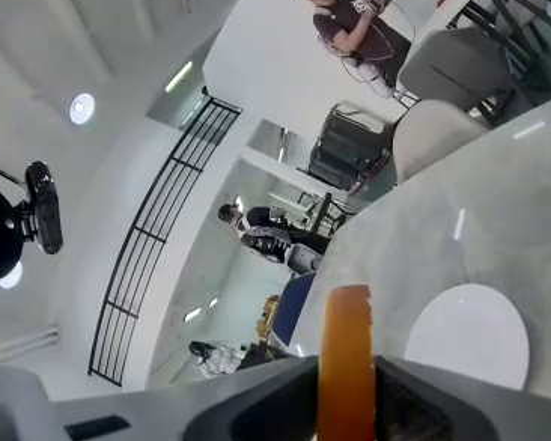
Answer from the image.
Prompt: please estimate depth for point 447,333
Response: 16.9 centimeters

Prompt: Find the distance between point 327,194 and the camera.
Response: 257.7 centimeters

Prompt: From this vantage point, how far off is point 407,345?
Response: 21.8 centimeters

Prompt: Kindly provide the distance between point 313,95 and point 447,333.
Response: 375.0 centimeters

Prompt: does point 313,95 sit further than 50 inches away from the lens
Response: yep

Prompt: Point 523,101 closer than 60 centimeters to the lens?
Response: nope

